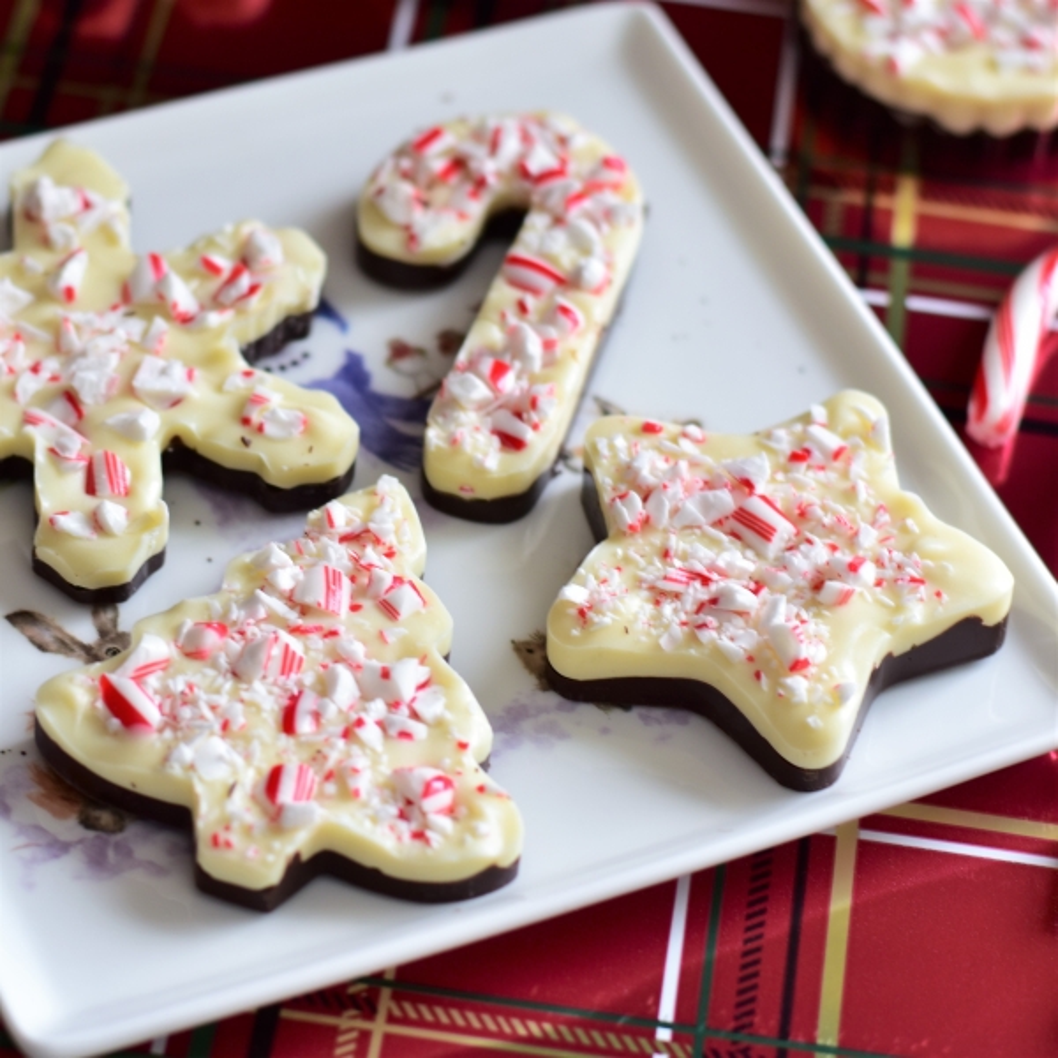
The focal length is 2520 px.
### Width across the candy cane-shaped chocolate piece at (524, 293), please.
0.045 m

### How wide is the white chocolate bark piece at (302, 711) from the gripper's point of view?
0.065 m

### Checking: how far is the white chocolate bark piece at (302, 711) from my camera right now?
0.368 m

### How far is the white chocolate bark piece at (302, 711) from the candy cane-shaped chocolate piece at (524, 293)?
0.096 m

